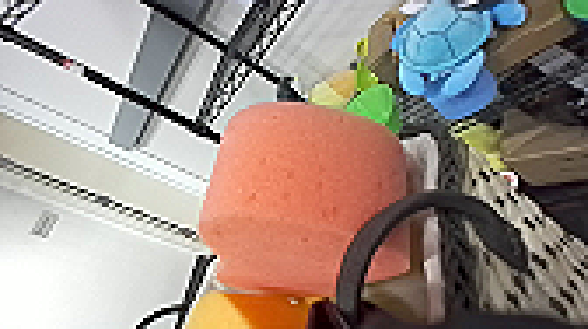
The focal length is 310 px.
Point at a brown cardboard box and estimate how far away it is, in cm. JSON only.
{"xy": [544, 145], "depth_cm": 68.4}
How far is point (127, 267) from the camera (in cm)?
265.2
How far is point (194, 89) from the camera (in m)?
1.206
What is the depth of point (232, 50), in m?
0.905
